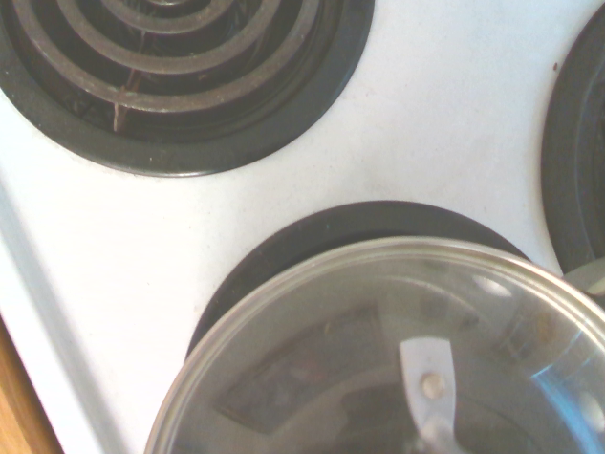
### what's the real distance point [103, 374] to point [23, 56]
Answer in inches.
5.7

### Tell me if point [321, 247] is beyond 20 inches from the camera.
No.

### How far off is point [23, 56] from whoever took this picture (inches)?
10.2

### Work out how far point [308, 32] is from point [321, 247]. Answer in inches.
3.8

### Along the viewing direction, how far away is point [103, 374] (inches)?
10.1

